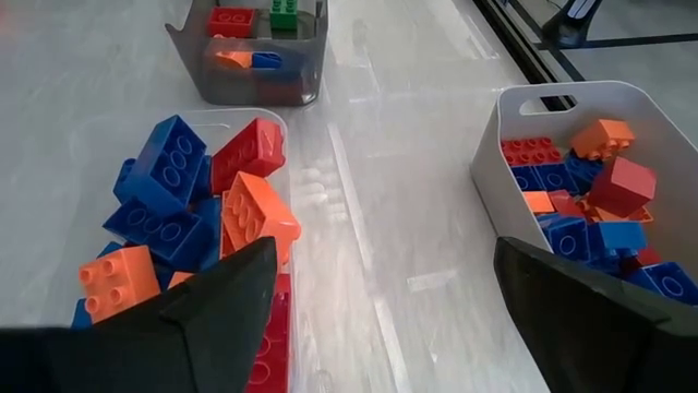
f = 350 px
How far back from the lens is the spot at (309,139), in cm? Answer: 35.2 cm
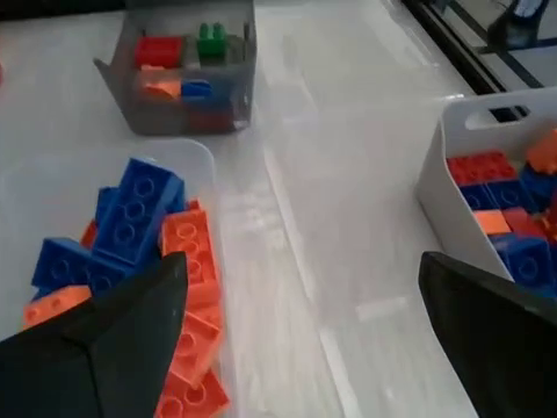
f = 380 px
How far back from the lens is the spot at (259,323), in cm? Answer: 27.2 cm
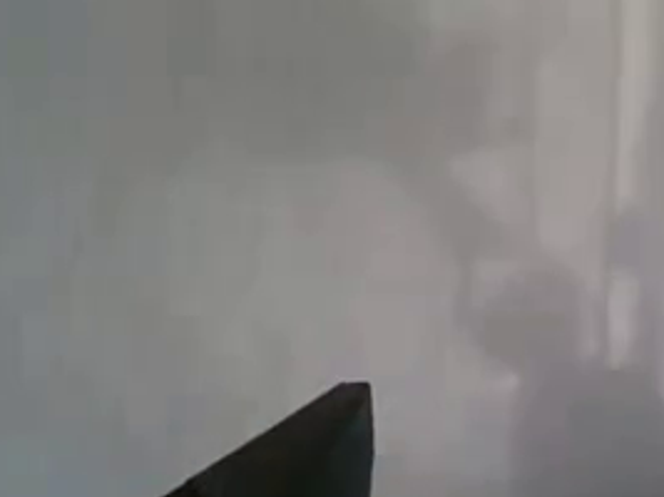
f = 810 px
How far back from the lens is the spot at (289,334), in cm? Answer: 24.7 cm
